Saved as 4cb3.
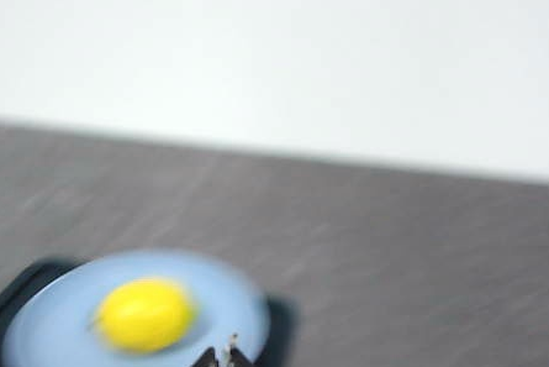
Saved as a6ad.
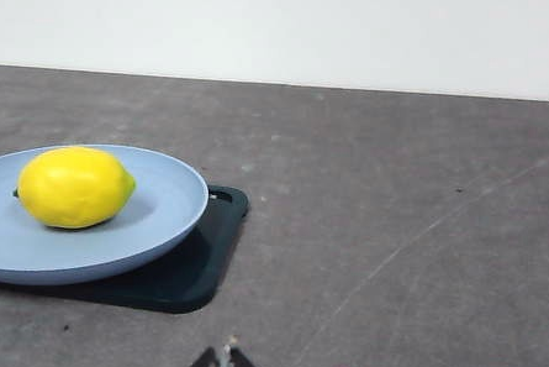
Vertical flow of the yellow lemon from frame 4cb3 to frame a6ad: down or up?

up

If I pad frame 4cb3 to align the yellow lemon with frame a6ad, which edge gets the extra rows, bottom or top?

bottom

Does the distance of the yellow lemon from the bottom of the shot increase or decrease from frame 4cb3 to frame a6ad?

increase

